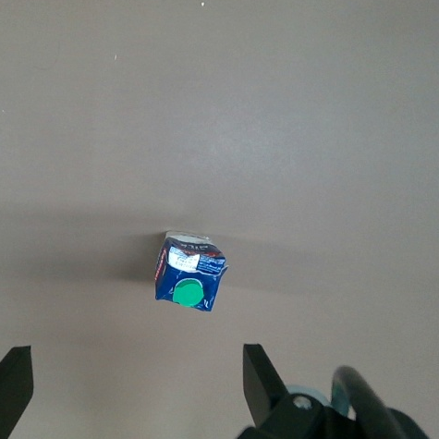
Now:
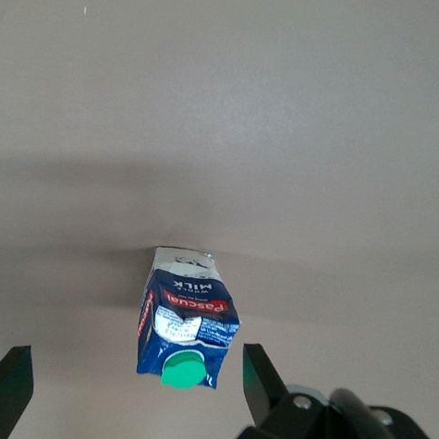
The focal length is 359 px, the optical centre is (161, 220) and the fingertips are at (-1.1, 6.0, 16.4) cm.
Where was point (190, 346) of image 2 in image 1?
[192, 274]
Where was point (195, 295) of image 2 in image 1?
[196, 250]
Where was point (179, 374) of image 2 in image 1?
[185, 293]
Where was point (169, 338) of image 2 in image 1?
[178, 268]
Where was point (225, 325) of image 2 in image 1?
[215, 260]
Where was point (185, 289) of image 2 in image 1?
[188, 247]
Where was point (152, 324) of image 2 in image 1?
[167, 261]
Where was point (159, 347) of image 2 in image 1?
[171, 276]
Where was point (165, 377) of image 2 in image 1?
[176, 295]
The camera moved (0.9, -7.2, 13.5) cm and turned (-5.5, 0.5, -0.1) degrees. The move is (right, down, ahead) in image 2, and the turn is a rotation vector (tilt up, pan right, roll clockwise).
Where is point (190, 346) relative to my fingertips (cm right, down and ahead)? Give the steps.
Match in image 1: (192, 274)
Lens distortion: small
Without the rotation = (192, 274) rotated by (5.5, -0.5, 0.1) degrees = (188, 239)
Disparity in y = 239 - 346 = -107 px
Pixels from centre = 239 - 220 = 19 px
Depth = (focal length * move down - pixels from centre * move ahead) / disparity = (359 * (-7.2) - 19 * 13.5) / (-107) = (-2584.8 - 256.5) / (-107) = -2841.3 / (-107) = 26.6 cm
Right of the camera = (x - centre x) * depth / focal length = (190 - 161) * 26.6 / 359 = 2.1 cm
Down from the camera = (y - centre y) * depth / focal length = (346 - 220) * 26.6 / 359 = 9.3 cm
Offset = (right, down, depth) - fingertips = (2.1, 9.3, 26.6) - (-1.1, 6.0, 16.4) = (3.2, 3.3, 10.2) cm
If I closed now, would that point be between the fingertips? no
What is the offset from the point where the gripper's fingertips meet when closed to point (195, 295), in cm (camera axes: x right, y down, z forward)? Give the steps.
Match in image 1: (196, 250)
Lens distortion: small
Without the rotation = (196, 250) rotated by (5.5, -0.5, 0.1) degrees = (193, 216)
Disparity in y = 216 - 295 = -79 px
Pixels from centre = 216 - 220 = -4 px
Depth = (focal length * move down - pixels from centre * move ahead) / disparity = (359 * (-7.2) - (-4) * 13.5) / (-79) = (-2584.8 - (-54)) / (-79) = -2530.8 / (-79) = 32.0 cm
Right of the camera = (x - centre x) * depth / focal length = (195 - 161) * 32.0 / 359 = 3.0 cm
Down from the camera = (y - centre y) * depth / focal length = (295 - 220) * 32.0 / 359 = 6.7 cm
Offset = (right, down, depth) - fingertips = (3.0, 6.7, 32.0) - (-1.1, 6.0, 16.4) = (4.1, 0.7, 15.6) cm
If I closed now, would that point be between the fingertips? no
